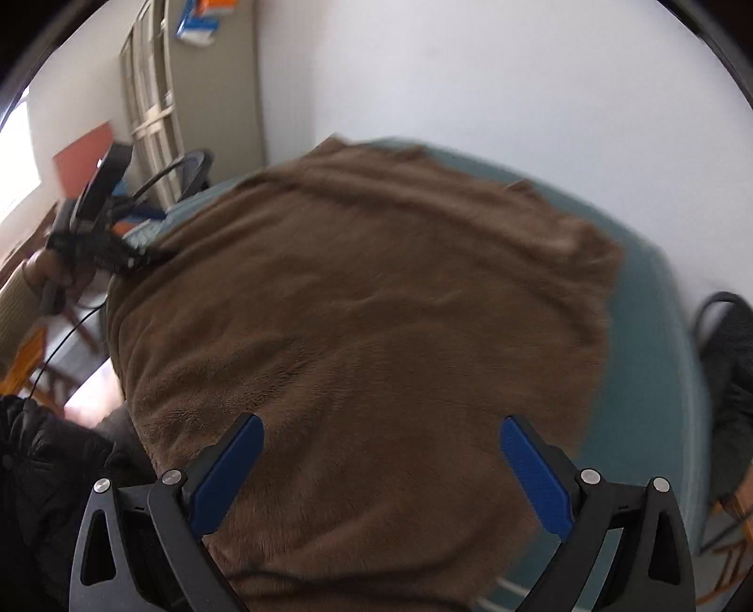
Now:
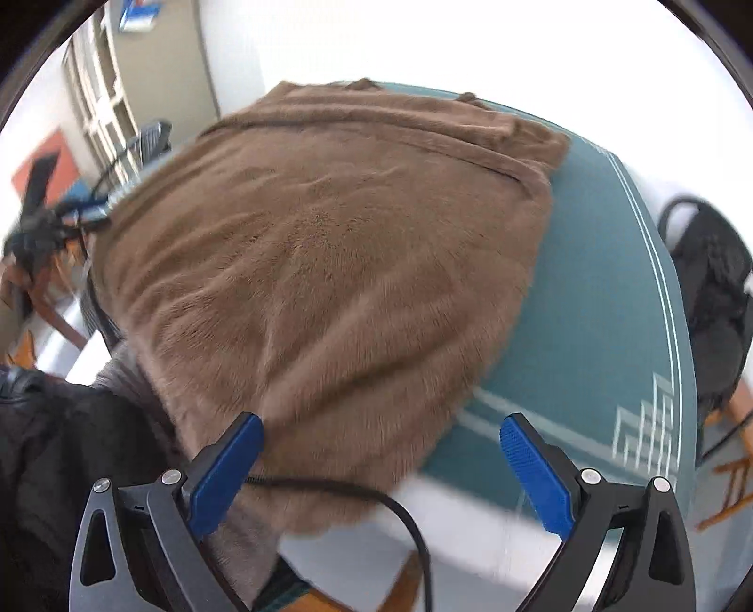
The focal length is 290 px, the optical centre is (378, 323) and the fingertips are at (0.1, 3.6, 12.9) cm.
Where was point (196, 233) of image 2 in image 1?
[223, 343]
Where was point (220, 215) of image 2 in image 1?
[251, 326]
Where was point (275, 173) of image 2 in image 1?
[317, 274]
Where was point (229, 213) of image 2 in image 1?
[262, 326]
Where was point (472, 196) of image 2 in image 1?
[530, 339]
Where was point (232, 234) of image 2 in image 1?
[263, 360]
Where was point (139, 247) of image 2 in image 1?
[158, 335]
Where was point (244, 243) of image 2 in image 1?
[277, 380]
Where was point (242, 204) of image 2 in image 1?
[277, 315]
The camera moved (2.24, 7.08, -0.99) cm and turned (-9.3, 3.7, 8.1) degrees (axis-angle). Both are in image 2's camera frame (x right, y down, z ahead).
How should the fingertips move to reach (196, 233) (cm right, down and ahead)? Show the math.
Match in image 1: (223, 343)
Lens distortion: too large to triangulate
Depth: about 18.4 cm
Right of the camera: about -14.0 cm
Down from the camera: about -6.9 cm
Offset = (right, down, depth) - fingertips = (-14.0, -6.9, 18.4) - (0.1, 3.6, 12.9) = (-14.1, -10.5, 5.5) cm
Between the fingers? no
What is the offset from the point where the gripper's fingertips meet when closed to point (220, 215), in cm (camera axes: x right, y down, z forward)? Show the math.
Match in image 1: (251, 326)
Lens distortion: too large to triangulate
Depth: about 19.7 cm
Right of the camera: about -12.7 cm
Down from the camera: about -8.6 cm
Offset = (right, down, depth) - fingertips = (-12.7, -8.6, 19.7) - (0.1, 3.6, 12.9) = (-12.8, -12.2, 6.8) cm
Between the fingers? no
